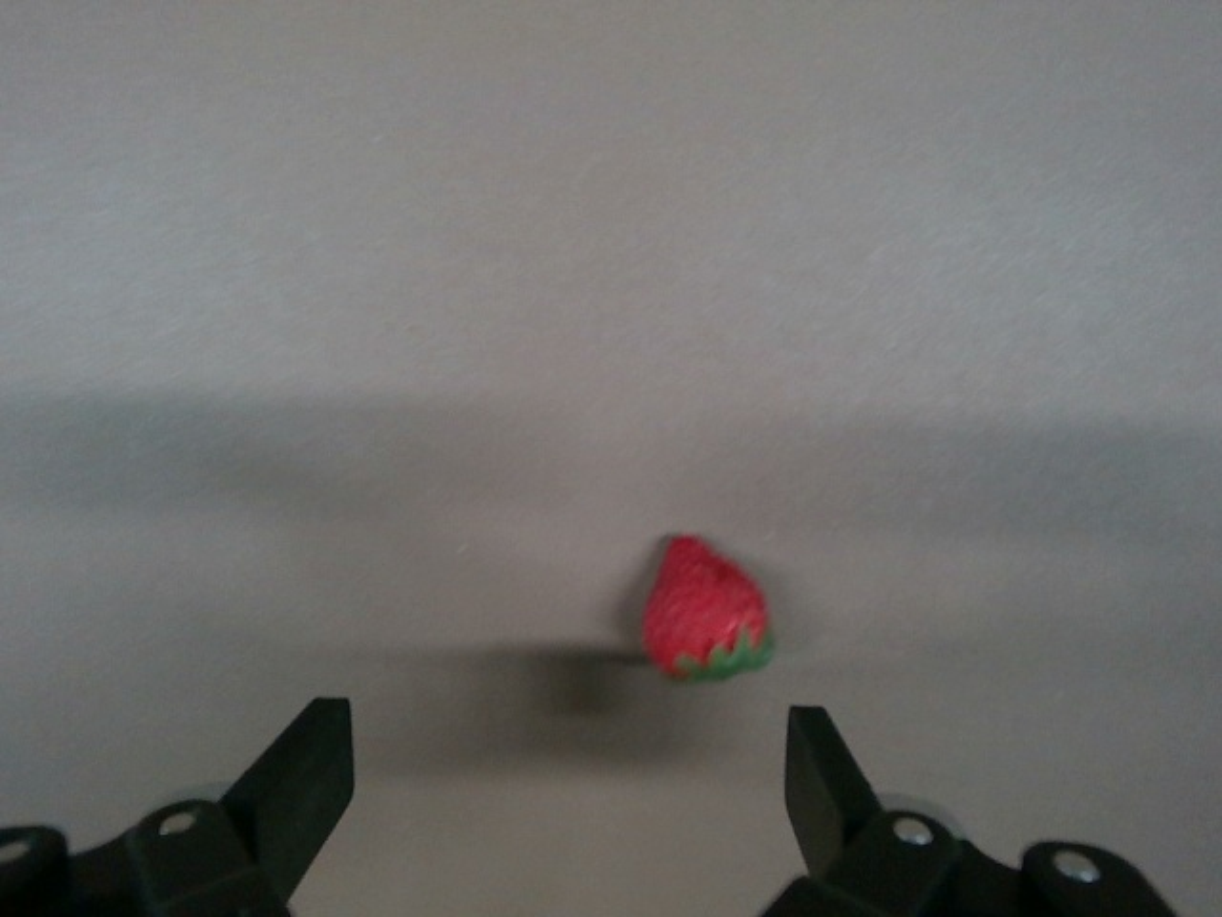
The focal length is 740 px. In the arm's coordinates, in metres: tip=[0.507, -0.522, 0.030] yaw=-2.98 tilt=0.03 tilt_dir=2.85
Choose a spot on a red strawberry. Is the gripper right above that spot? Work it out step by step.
Red strawberry: pixel (707, 612)
Where the gripper would land: (576, 683)
Gap right in the picture ≈ 0.033 m
Gap up in the picture ≈ 0.026 m
Picture right, in the arm's axes = (cos(yaw), sin(yaw)) = (cos(-2.98), sin(-2.98)) = (-0.987, -0.161)
Picture up, in the arm's axes = (-sin(yaw), cos(yaw)) = (0.161, -0.987)
Move = gap right · picture right + gap up · picture up = 0.033 · (-0.987, -0.161) + 0.026 · (0.161, -0.987) = (-0.028, -0.031) m
Goal = tip + move = (0.507, -0.522) + (-0.028, -0.031) = (0.479, -0.553) m
Distance to move = √((-0.028)² + (-0.031)²) = 0.042 m
Lined up (within 0.02 m)? 0.042 ≥ 0.02, so no
